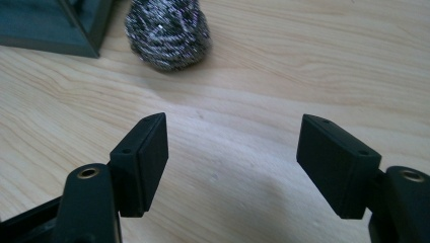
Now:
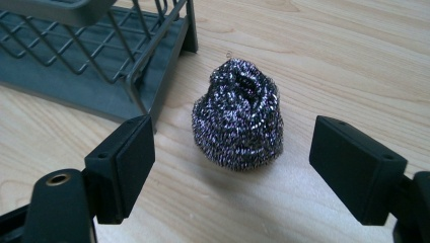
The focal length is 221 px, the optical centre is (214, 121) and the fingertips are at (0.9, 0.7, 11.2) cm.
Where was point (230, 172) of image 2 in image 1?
[169, 78]
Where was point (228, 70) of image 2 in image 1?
out of view
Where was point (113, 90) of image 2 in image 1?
[52, 19]
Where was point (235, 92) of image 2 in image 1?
out of view
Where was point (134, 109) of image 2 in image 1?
[76, 33]
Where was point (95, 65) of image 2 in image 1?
out of view
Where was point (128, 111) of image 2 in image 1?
[70, 37]
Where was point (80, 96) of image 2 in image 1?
[19, 29]
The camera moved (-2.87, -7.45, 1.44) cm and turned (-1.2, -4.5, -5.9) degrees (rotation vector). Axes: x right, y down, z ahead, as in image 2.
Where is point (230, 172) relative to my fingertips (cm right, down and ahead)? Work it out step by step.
Same point in image 1: (169, 78)
Lens distortion: small
Without the rotation = (169, 78) rotated by (1.2, 4.5, 5.9) degrees = (191, 70)
Parallax in y = 70 − 172 = -102 px
Pixels from centre = 70 − 121 = -51 px
Depth = (focal length × move down − pixels from centre × move ahead) / parallax = (221 × (-7.45) − (-51) × 1.44) / (-102) = (-1646.45 − (-73.44)) / (-102) = -1573.01 / (-102) = 15.4 cm
Right of the camera = (x − centre x) × depth / focal length = (230 − 214) × 15.4 / 221 = 1.1 cm
Down from the camera = (y − centre y) × depth / focal length = (172 − 121) × 15.4 / 221 = 3.6 cm
From the fingertips = (right, down, depth) − fingertips = (1.1, 3.6, 15.4) − (0.9, 0.7, 11.2) = (0.2, 2.9, 4.2) cm
Is that point where the fingertips would close? no
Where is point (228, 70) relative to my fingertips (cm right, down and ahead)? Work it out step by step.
Same point in image 1: out of view, so can't triangulate
Estimated depth ≈ 14.0 cm
Right of the camera = (x − centre x) × depth / focal length = (228 − 214) × 14.0 / 221 = 0.9 cm
Down from the camera = (y − centre y) × depth / focal length = (70 − 121) × 14.0 / 221 = -3.2 cm
From the fingertips = (right, down, depth) − fingertips = (0.9, -3.2, 14.0) − (0.9, 0.7, 11.2) = (0.0, -3.9, 2.8) cm
Is that point where the fingertips would close? no
